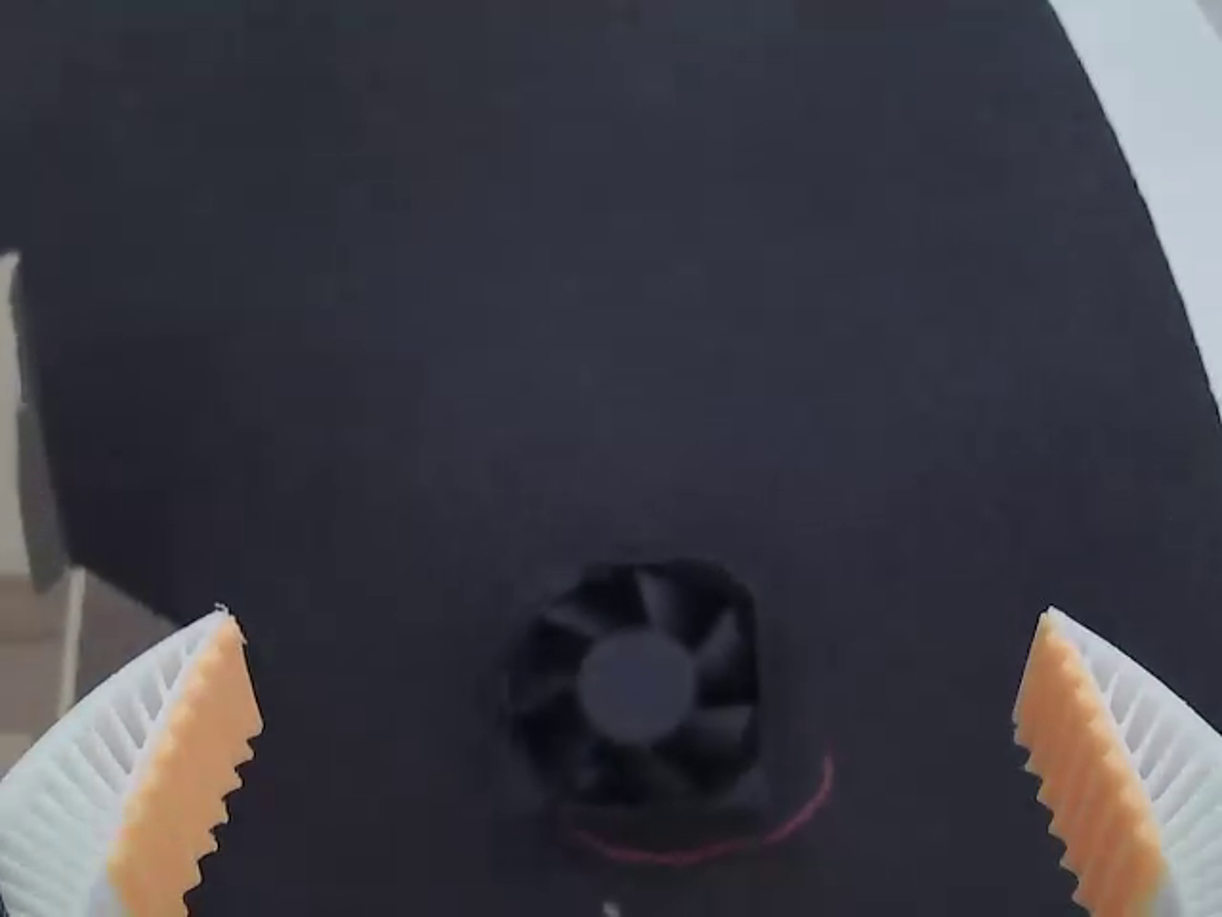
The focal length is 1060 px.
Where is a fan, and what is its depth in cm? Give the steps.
Pixel: (642, 694)
Edge pixels: (508, 691), (758, 681)
Apparent size = √((758 − 508)² + (691 − 681)²) = 250 px
True size ≈ 9.1 cm
Depth = focal length × true size ÷ apparent size = 1060 × 9.1 ÷ 250 = 38.6 cm
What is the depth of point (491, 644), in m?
0.417
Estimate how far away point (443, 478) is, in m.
0.451
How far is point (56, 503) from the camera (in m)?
0.480
